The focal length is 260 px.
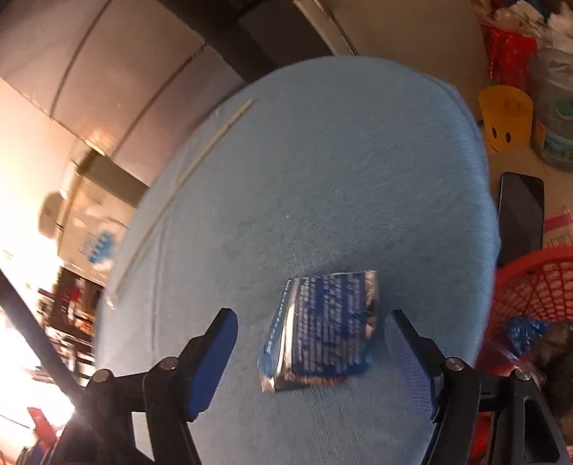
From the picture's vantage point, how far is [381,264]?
0.514 ft

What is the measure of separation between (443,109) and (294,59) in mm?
1218

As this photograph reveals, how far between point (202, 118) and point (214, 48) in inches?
9.16

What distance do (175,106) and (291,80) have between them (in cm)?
44.6

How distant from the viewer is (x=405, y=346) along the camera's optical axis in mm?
82

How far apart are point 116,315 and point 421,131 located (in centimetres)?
62.1

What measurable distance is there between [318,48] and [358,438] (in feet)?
4.71

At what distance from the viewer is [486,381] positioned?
0.06 m

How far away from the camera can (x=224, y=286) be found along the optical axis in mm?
247

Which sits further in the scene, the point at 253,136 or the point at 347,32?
the point at 347,32

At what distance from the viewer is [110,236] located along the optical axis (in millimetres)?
1205

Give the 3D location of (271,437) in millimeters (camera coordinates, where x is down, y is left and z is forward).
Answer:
(147, 14, 141)

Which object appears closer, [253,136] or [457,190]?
[457,190]

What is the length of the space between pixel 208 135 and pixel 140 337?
43.8 cm

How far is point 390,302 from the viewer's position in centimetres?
14.1

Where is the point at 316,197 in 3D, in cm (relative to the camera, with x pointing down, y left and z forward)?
(-3.1, -2.6, 22.3)

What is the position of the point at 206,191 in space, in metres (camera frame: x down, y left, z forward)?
(-0.065, 0.126, 0.385)

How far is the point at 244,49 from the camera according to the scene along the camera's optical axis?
0.80 meters

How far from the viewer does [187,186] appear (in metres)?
0.45

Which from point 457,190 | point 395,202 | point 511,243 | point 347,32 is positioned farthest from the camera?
point 347,32

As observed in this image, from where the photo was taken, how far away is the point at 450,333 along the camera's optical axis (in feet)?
0.36

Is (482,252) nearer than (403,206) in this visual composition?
Yes

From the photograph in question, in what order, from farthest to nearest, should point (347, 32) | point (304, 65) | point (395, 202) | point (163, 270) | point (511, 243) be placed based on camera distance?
point (347, 32)
point (304, 65)
point (163, 270)
point (511, 243)
point (395, 202)
